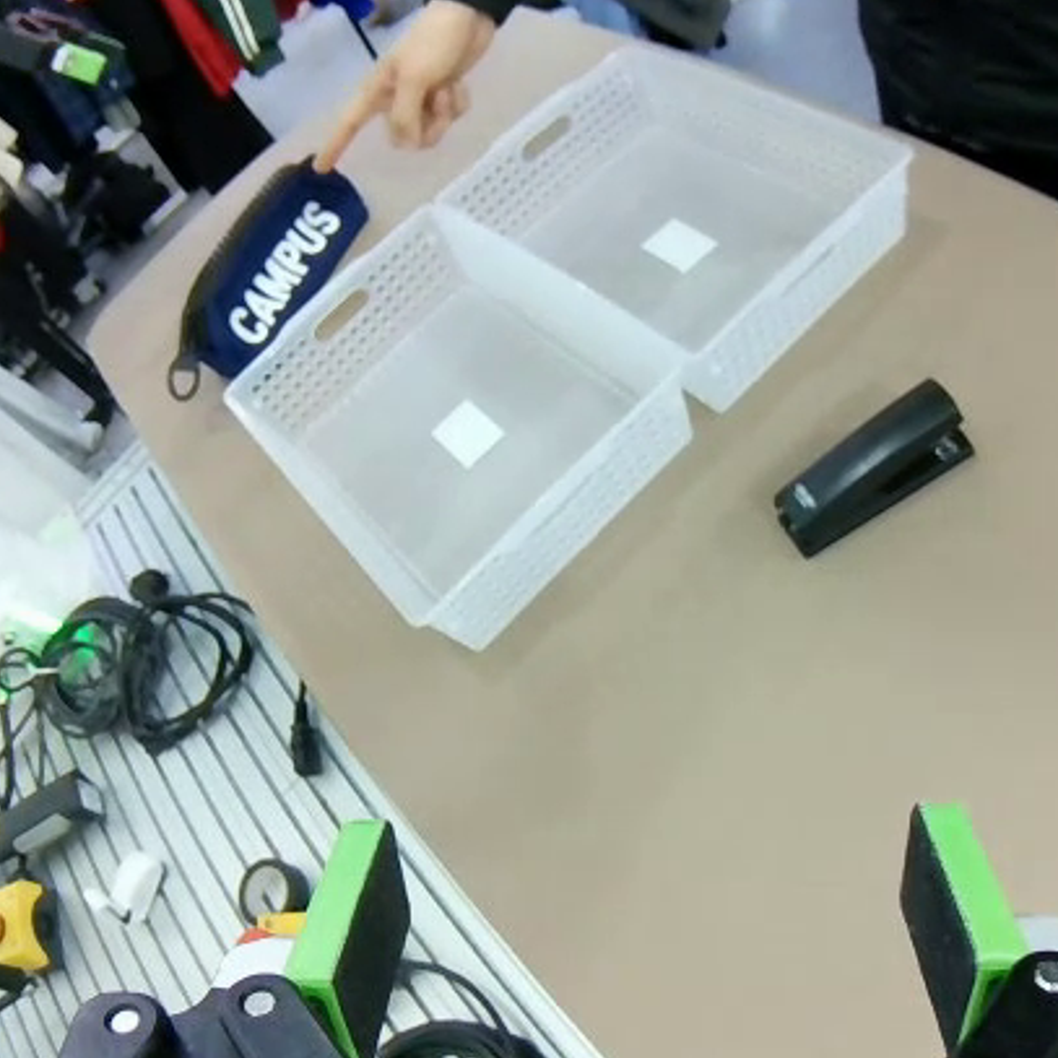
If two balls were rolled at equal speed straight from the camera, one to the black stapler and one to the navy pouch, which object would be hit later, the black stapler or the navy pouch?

The navy pouch

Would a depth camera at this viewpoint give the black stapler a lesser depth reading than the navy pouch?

Yes

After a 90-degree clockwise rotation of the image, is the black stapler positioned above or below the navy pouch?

Below

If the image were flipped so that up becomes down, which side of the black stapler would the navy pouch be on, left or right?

Left

